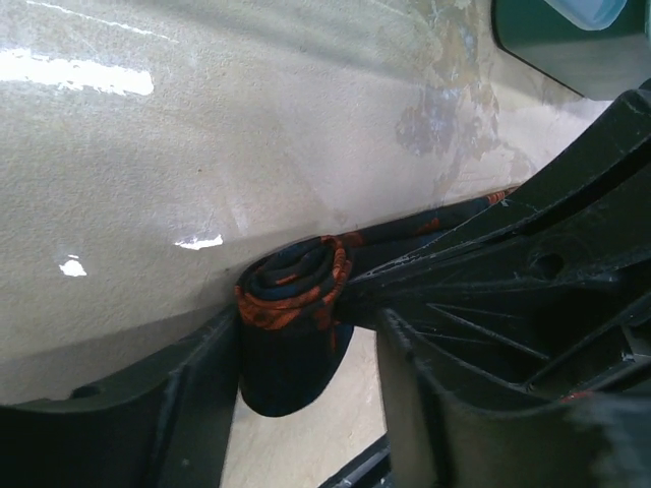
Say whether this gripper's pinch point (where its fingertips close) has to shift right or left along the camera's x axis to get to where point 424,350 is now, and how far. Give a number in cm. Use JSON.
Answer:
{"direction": "right", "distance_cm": 3.1}

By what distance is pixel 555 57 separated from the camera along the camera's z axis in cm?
27.6

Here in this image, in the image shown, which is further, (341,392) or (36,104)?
(341,392)

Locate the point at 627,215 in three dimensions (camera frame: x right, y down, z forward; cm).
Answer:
(7.7, -0.8, 10.2)

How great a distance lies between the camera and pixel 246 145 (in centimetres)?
14.3

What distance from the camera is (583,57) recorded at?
0.268m

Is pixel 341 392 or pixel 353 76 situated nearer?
pixel 353 76

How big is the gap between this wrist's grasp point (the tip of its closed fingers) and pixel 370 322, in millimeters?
24

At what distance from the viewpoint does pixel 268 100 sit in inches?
5.75

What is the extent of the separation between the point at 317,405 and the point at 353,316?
6.9 cm

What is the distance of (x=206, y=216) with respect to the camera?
0.447 feet

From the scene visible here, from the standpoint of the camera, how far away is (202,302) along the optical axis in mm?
141

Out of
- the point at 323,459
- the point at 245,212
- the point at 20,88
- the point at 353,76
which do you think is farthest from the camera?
the point at 323,459

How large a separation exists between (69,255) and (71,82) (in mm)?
46

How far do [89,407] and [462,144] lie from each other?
0.817 feet

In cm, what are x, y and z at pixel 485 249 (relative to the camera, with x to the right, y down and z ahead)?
(5.1, 0.1, 13.1)

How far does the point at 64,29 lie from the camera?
3.91 inches

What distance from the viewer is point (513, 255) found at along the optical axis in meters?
0.123

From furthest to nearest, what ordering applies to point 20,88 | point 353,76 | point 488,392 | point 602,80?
point 602,80, point 353,76, point 20,88, point 488,392

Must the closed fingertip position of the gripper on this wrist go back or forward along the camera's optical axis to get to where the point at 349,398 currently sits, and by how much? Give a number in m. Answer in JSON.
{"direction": "forward", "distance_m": 0.067}

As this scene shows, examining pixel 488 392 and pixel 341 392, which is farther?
pixel 341 392

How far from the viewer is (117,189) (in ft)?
0.375

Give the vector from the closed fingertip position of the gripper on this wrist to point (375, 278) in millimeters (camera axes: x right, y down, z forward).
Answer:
(25, -13, 3)

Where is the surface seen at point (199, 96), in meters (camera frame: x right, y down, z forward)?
(-0.043, -0.049, 0.127)

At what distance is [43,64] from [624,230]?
0.153 m

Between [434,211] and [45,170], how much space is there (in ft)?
0.640

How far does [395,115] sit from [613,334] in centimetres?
13.6
